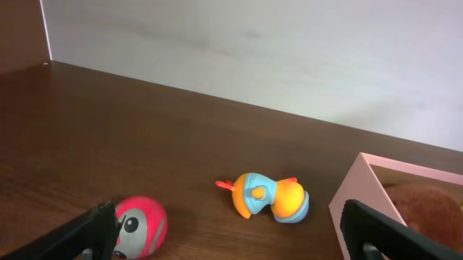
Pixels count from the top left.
> At which pixel can you see the orange-and-blue duck toy, and how far away, in cm?
(x=264, y=196), 28.2 cm
